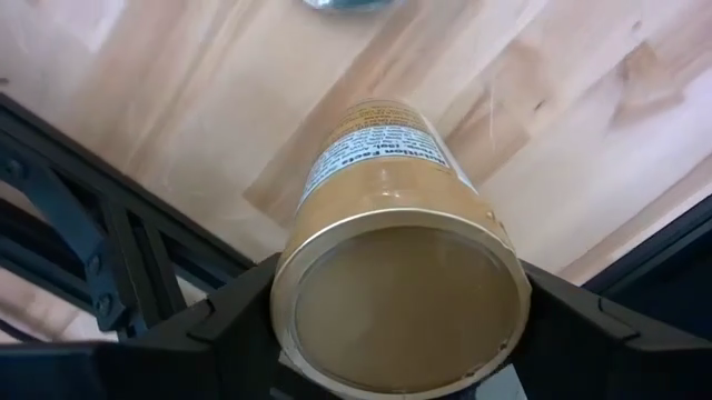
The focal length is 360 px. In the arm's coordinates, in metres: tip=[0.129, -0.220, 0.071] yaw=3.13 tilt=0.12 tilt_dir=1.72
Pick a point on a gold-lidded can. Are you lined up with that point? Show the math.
Gold-lidded can: pixel (402, 289)
Going straight down, the gripper lands at: (392, 266)
Gap right in the picture ≈ -0.001 m
Gap up in the picture ≈ 0.015 m (measured in the arm's xy plane; from this camera angle, the point appears below the landing spot)
Picture right, in the arm's axes = (cos(yaw), sin(yaw)) = (cos(3.13), sin(3.13)) = (-1.000, 0.012)
Picture up, in the arm's axes = (-sin(yaw), cos(yaw)) = (-0.012, -1.000)
Move = gap right × picture right + gap up × picture up = -0.001 × (-1.000, 0.012) + 0.015 × (-0.012, -1.000) = (0.001, -0.015) m
New position = tip + move = (0.129, -0.220) + (0.001, -0.015) = (0.130, -0.235) m
Distance to move = √(0.001² + (-0.015)²) = 0.015 m
Lined up (within 0.02 m)? 0.015 < 0.02, so yes
